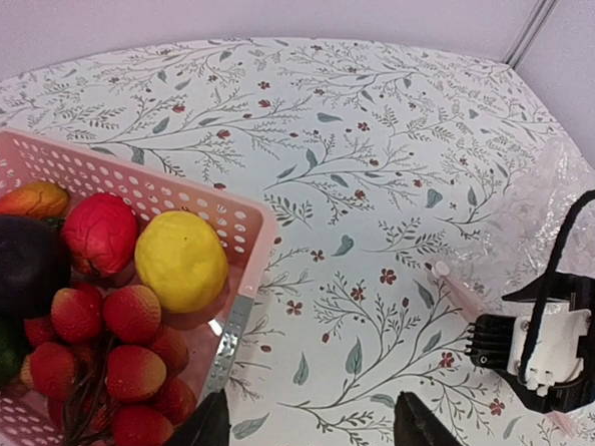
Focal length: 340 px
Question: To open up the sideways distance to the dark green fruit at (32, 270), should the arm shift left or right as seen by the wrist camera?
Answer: Right

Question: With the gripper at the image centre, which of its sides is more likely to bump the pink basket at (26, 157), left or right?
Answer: Left

